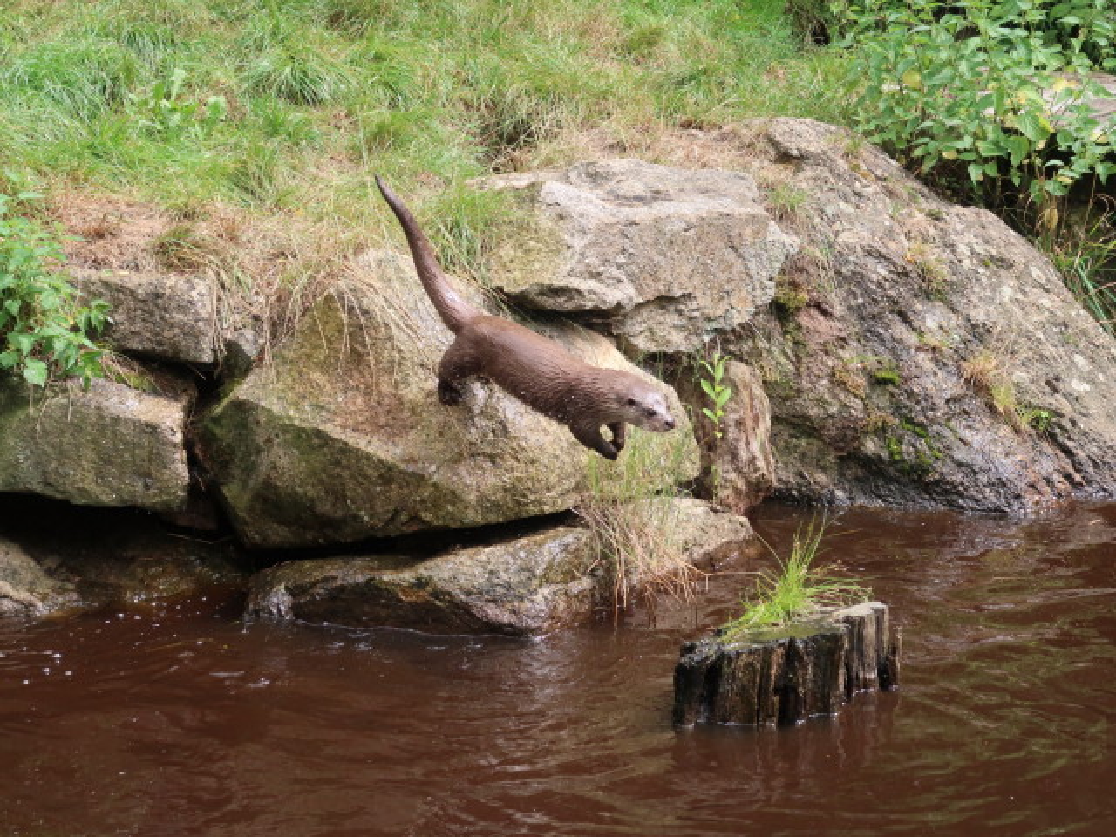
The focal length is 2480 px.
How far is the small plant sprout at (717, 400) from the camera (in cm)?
1090.6
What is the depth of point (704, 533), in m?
10.21
